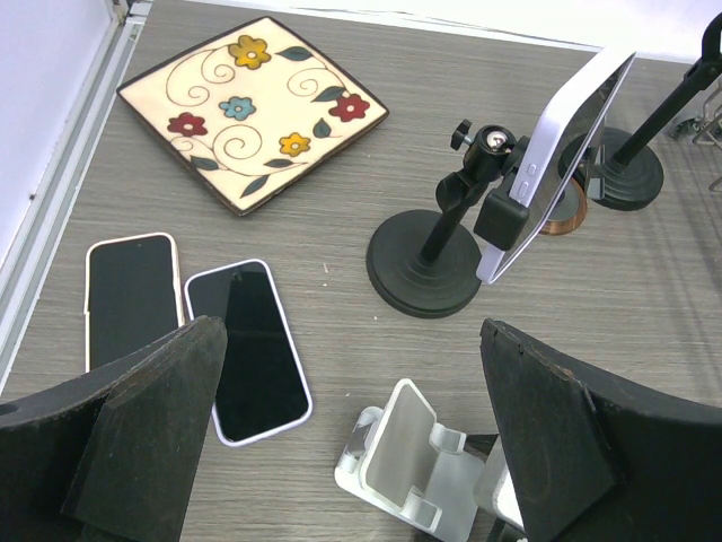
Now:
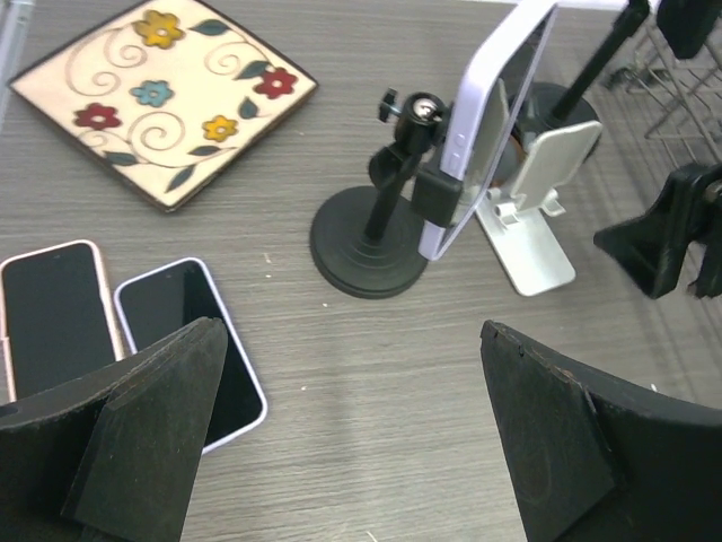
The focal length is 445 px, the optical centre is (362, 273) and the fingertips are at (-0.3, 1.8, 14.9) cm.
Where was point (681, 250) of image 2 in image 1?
out of view
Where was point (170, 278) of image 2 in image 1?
[236, 276]
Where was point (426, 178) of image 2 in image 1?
[495, 203]
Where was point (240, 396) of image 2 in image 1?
[287, 394]
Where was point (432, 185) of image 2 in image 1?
[499, 210]
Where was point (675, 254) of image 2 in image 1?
out of view
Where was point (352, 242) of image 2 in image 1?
[408, 261]
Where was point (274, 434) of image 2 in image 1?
[316, 434]
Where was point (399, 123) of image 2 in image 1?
[470, 152]
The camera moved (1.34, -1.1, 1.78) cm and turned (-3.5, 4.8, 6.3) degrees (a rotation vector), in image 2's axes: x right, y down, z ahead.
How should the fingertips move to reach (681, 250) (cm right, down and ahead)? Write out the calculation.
Match in image 1: out of view, so can't triangulate
Depth by eye ≈ 29.1 cm
Right of the camera ≈ 21.3 cm
Down from the camera ≈ -1.5 cm
Offset = (right, down, depth) − fingertips = (21.3, -1.5, 29.1) − (-0.3, 1.8, 14.9) = (21.6, -3.3, 14.2) cm
Between the fingers? no
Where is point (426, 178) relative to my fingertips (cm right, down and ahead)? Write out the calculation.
Match in image 1: (495, 203)
Lens distortion: small
Corrected for the turn = (495, 203) rotated by (3.5, -4.8, -6.3) degrees = (447, 165)
Parallax in x = 447 − 426 = 21 px
Pixels from centre = 447 − 362 = 85 px
Depth = (focal length × move right − pixels from centre × move ahead) / parallax = (445 × 1.34 − 85 × 1.78) / 21 = (596.3 − 151.3) / 21 = 445 / 21 = 21.2 cm
Right of the camera = (x − centre x) × depth / focal length = (426 − 362) × 21.2 / 445 = 3.0 cm
Down from the camera = (y − centre y) × depth / focal length = (178 − 273) × 21.2 / 445 = -4.5 cm
Offset = (right, down, depth) − fingertips = (3.0, -4.5, 21.2) − (-0.3, 1.8, 14.9) = (3.3, -6.3, 6.3) cm
Between the fingers? no
